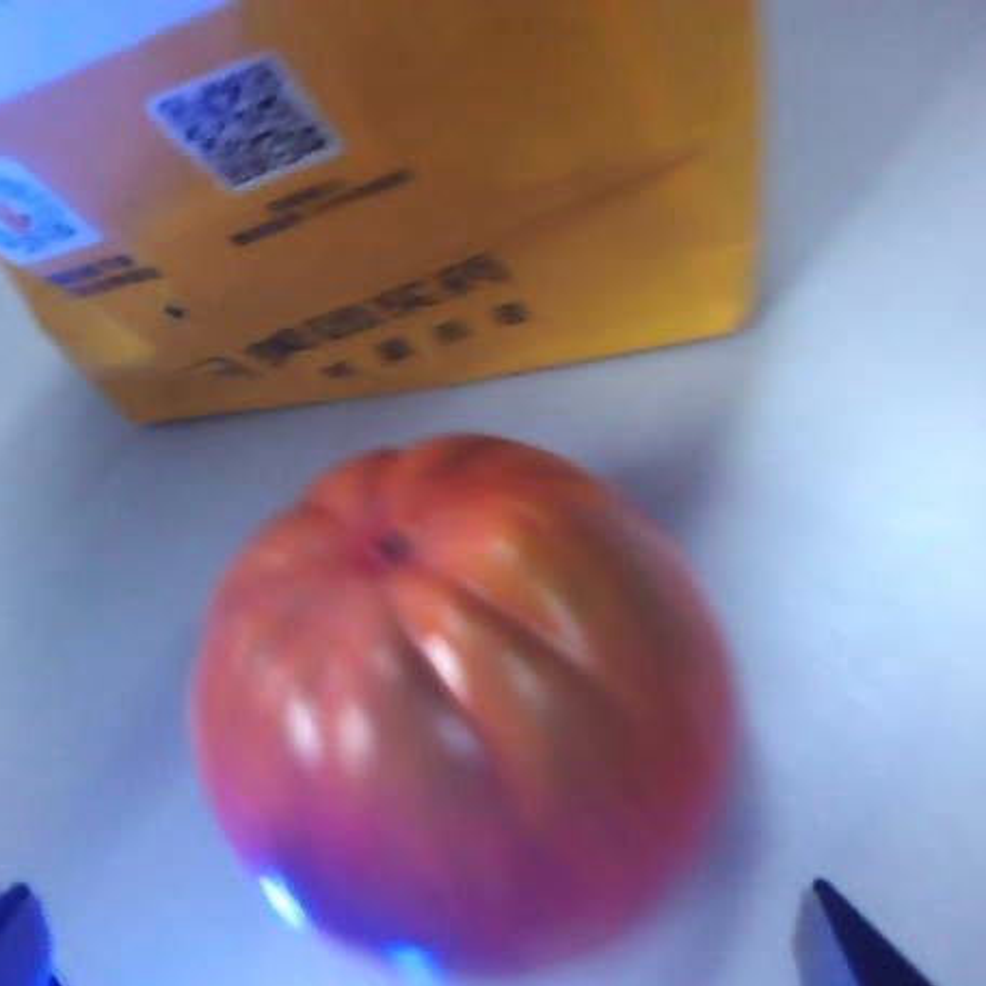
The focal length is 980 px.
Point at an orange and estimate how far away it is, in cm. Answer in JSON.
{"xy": [461, 701], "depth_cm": 11.1}
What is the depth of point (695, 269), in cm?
18.6
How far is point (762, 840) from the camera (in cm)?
16.2
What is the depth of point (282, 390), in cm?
22.0
